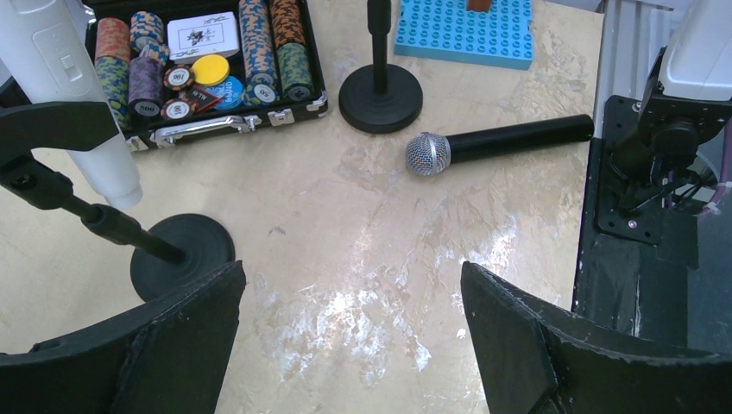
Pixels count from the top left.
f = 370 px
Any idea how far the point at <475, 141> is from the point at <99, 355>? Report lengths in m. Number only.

0.418

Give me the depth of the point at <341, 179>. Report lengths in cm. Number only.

45.1

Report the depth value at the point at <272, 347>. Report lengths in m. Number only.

0.379

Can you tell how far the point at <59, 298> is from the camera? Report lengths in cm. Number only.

39.6

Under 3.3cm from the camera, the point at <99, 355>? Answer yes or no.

No

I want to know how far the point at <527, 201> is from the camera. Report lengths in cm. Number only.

44.2

